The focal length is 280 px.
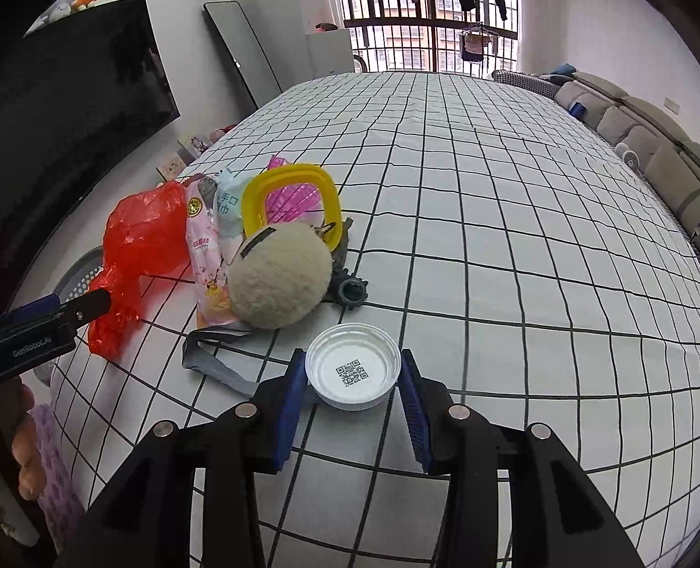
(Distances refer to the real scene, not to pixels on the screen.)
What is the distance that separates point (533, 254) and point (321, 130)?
1.145 feet

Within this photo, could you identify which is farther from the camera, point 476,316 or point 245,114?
point 245,114

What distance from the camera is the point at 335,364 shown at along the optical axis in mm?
119

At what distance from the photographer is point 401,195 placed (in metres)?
0.25

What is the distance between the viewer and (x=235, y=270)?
150 mm

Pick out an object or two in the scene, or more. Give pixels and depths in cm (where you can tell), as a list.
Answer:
- light blue tissue pack (228,203): 20.8 cm
- sofa (659,135)
- grey strap (214,366): 15.1 cm
- white jar lid (353,366): 11.9 cm
- beige plush pouch (280,280): 13.6 cm
- yellow-rimmed pink strainer (296,198): 21.2 cm

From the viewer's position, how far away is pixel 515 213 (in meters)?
0.22

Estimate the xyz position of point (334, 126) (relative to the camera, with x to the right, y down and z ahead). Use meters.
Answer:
(-0.025, -0.247, 0.388)

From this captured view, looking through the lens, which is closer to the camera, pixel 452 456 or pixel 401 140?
pixel 452 456

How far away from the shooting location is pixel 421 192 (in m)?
0.25

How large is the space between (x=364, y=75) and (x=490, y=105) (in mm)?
490

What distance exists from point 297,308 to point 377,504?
108 mm

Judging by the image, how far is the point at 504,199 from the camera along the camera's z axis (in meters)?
0.23

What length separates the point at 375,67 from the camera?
2.94 m

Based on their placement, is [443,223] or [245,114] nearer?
[443,223]

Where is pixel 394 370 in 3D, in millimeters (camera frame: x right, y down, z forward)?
(19, 37, 116)

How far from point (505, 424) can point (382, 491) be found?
0.07 metres

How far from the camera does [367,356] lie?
0.12 meters
